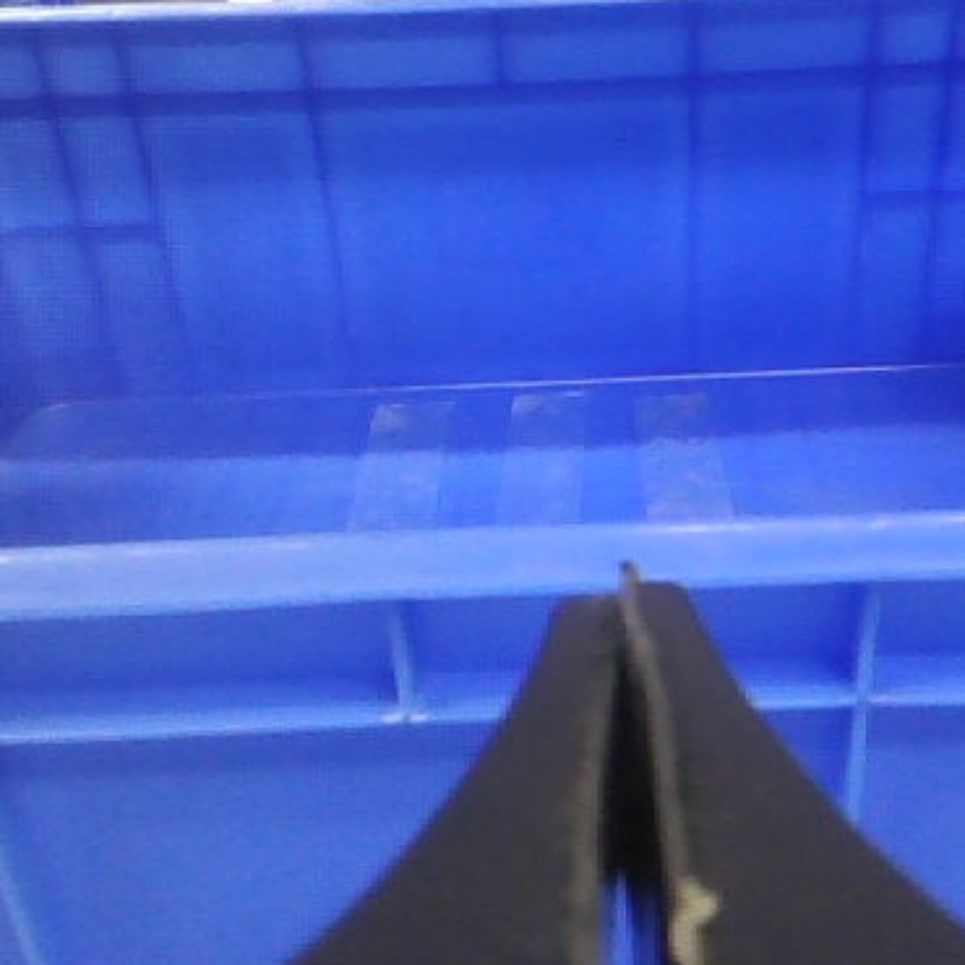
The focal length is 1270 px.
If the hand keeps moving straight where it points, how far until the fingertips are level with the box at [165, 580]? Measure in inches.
2.0in.
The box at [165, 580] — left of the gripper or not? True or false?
True.
